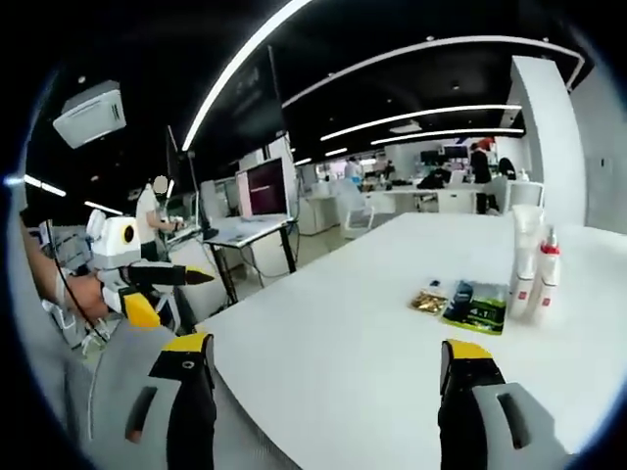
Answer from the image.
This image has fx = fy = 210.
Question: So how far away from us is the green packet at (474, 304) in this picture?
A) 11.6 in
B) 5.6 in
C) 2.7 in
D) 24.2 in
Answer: A) 11.6 in

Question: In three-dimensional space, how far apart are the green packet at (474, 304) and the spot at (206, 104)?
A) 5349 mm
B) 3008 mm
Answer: B) 3008 mm

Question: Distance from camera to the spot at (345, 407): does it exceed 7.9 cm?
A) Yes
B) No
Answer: A) Yes

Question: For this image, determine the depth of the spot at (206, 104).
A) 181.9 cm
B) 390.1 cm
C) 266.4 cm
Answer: A) 181.9 cm

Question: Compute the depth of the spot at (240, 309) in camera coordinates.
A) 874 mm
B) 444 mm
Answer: B) 444 mm

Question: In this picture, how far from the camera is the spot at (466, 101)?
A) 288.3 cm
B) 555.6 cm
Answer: A) 288.3 cm

